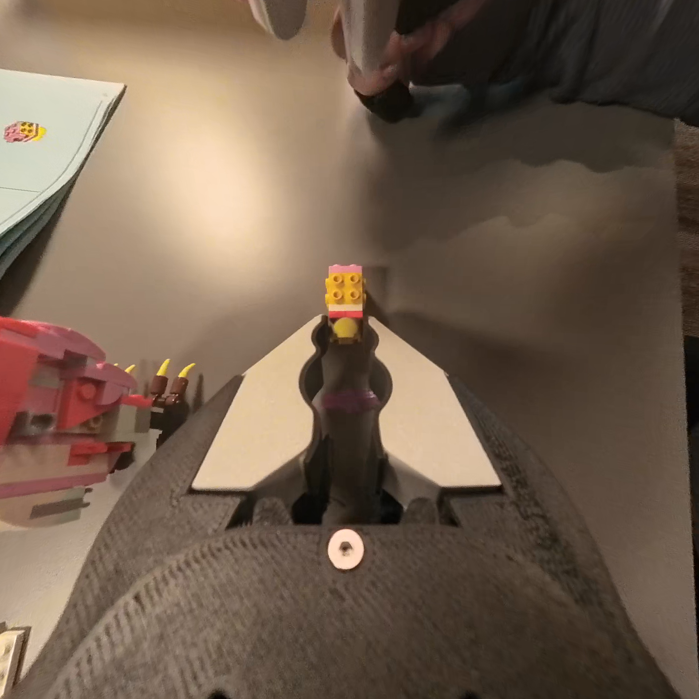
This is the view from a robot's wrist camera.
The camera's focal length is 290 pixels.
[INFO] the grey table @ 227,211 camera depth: 18 centimeters
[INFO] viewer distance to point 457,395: 9 centimeters
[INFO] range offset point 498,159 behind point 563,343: 3 centimeters
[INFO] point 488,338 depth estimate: 15 centimeters
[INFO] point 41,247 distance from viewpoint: 17 centimeters
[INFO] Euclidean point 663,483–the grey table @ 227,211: 26 centimeters
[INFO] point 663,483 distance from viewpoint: 13 centimeters
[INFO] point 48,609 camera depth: 12 centimeters
